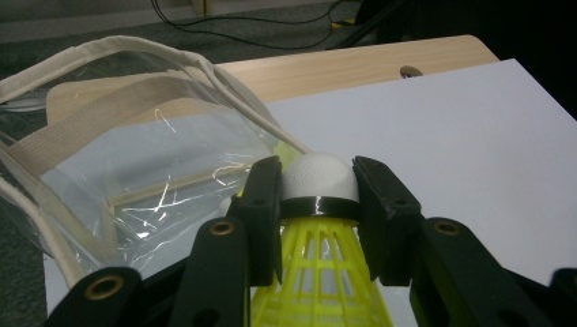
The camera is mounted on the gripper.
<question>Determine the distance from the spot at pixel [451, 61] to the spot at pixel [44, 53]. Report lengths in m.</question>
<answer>around 1.449 metres</answer>
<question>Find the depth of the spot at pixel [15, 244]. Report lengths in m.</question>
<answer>around 0.861 metres</answer>
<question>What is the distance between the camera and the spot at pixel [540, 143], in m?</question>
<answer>around 0.478 metres</answer>
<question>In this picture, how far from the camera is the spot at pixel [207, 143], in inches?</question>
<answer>around 13.4 inches</answer>
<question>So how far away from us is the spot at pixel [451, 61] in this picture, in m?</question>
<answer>around 0.580 metres</answer>
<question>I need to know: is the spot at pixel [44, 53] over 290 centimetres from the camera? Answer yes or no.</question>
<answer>no</answer>
